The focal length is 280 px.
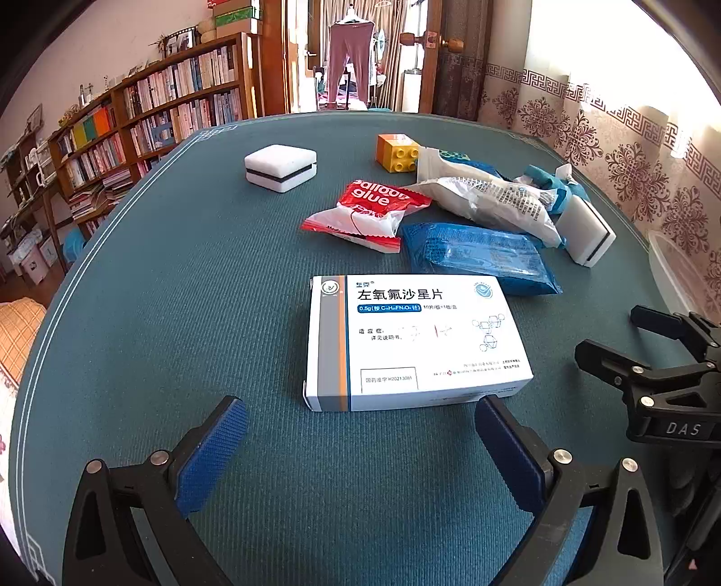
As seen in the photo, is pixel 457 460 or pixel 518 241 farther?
pixel 518 241

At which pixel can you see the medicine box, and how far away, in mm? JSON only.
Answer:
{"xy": [412, 340], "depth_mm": 117}

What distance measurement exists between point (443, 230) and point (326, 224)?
0.074 metres

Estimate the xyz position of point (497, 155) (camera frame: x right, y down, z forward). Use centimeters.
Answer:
(20.3, -24.4, 33.2)

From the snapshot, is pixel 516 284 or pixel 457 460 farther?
pixel 516 284

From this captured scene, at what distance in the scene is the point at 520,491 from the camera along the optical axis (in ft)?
0.213

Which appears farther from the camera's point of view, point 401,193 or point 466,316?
point 401,193

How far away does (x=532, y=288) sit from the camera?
15.3cm

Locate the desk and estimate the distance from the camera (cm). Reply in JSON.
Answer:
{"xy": [203, 293], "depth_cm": 15.5}

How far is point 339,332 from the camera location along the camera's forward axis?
118mm

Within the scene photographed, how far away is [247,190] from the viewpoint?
232 millimetres

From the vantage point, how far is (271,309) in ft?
0.491

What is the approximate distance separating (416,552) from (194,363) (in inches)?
5.48

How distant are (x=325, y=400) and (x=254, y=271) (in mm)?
104

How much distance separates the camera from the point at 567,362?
5.30 inches

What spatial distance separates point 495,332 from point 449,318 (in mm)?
23

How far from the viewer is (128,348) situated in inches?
5.03

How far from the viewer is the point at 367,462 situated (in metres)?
0.105

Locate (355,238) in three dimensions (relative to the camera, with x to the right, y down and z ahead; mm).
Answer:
(-4, -49, 168)
